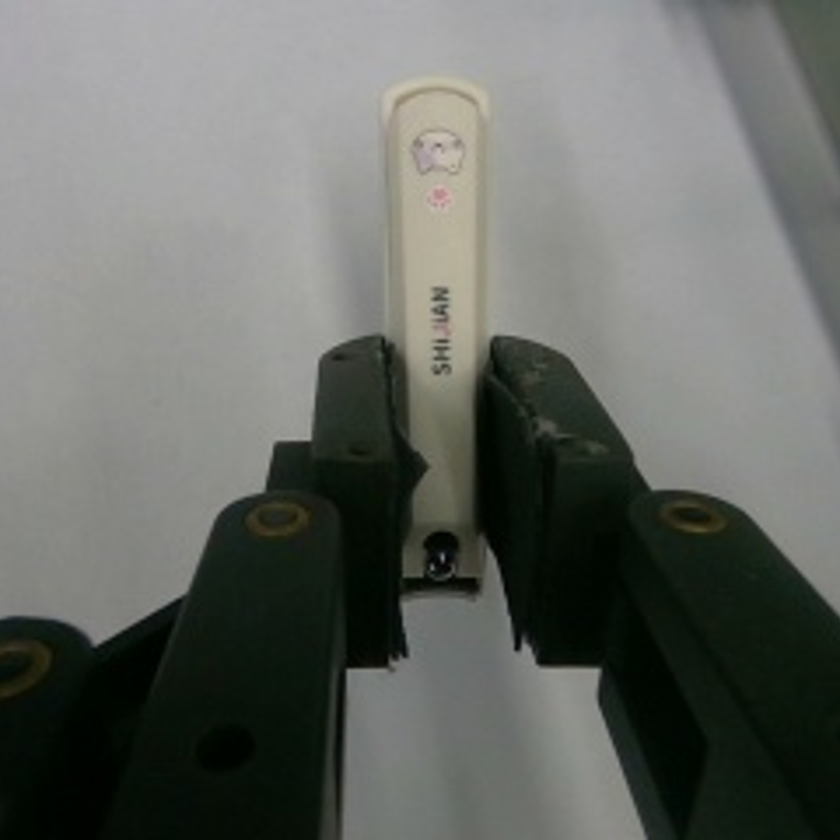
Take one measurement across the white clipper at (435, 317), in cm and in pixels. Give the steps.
Actual size ≈ 6.1 cm
Endpoints: (435, 78), (435, 582)
Size in the image = 582 − 78 = 504 px
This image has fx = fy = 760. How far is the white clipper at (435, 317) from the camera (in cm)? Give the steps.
Depth = focal length × actual size ÷ size in the image = 760 × 6.1 ÷ 504 = 9.2 cm
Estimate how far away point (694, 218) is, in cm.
13.7
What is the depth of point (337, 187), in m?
0.143
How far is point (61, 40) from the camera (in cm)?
15.3
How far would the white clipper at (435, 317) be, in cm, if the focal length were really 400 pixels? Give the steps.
Depth = focal length × actual size ÷ size in the image = 400 × 6.1 ÷ 504 = 4.8 cm
